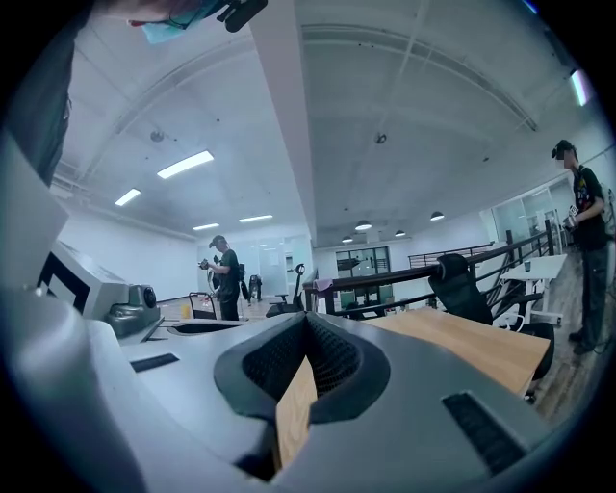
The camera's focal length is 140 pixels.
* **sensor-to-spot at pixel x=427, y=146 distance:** 2.34 m
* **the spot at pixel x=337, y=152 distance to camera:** 2.76 m
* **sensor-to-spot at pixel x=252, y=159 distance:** 2.85 m
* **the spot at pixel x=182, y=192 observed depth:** 3.31 m
